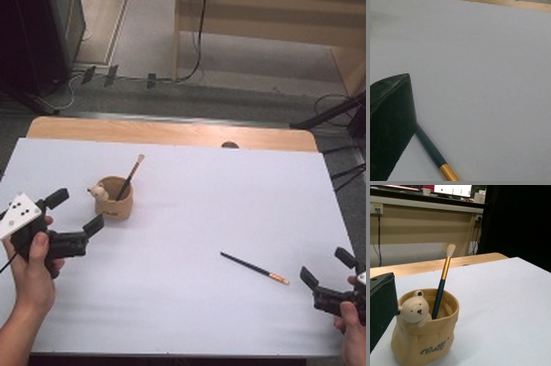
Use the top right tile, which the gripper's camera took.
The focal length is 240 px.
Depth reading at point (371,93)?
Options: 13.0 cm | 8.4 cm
8.4 cm
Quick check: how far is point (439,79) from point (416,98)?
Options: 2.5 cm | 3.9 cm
3.9 cm
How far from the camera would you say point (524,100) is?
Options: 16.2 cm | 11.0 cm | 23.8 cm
23.8 cm
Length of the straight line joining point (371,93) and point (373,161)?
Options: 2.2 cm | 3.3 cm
2.2 cm
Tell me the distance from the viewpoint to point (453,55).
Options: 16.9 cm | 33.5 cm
33.5 cm
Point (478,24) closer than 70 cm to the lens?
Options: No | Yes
Yes
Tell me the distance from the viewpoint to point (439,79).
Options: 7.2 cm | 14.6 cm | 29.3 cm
29.3 cm
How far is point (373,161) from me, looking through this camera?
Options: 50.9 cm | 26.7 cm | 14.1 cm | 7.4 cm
7.4 cm
